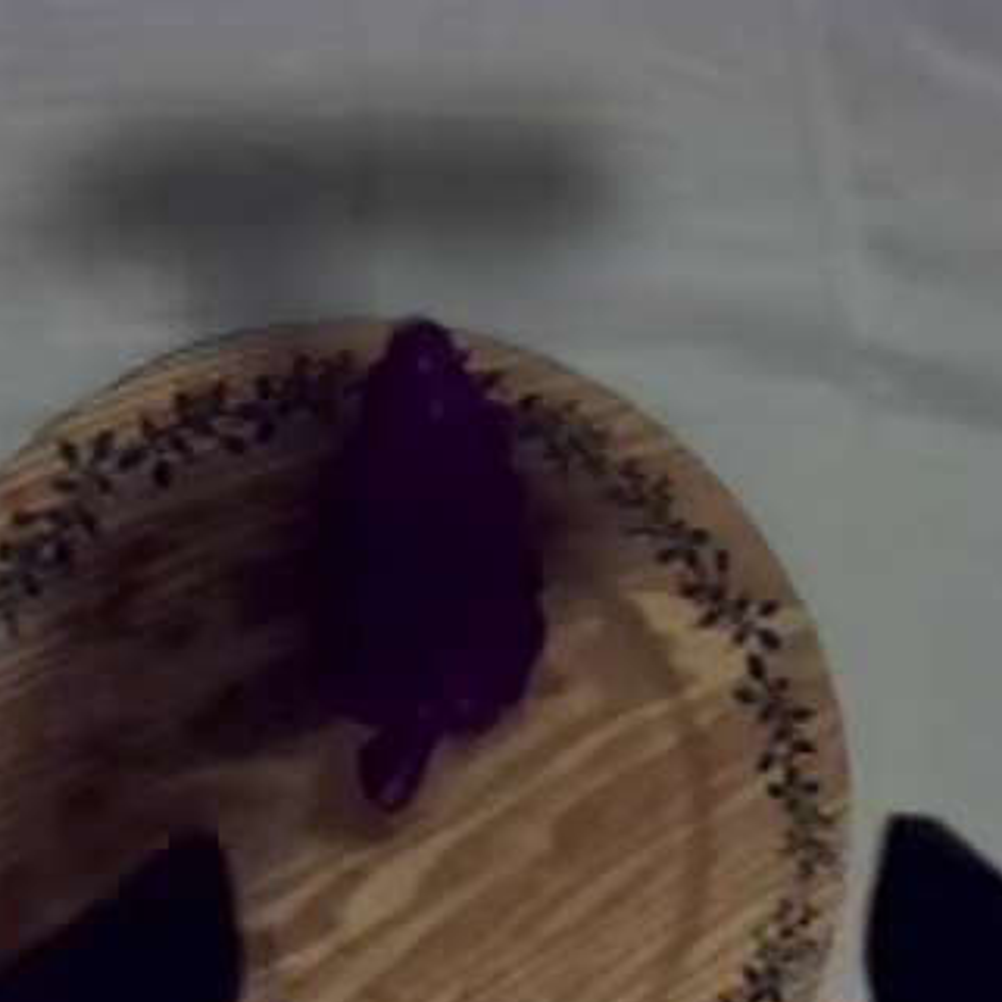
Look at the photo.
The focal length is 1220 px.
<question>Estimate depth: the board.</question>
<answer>14.5 in.</answer>
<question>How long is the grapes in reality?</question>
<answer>4.5 in.</answer>
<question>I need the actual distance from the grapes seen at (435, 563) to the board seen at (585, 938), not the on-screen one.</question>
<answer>5.3 in.</answer>
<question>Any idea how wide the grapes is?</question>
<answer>2.4 in.</answer>
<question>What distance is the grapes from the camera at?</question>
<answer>12.2 in.</answer>
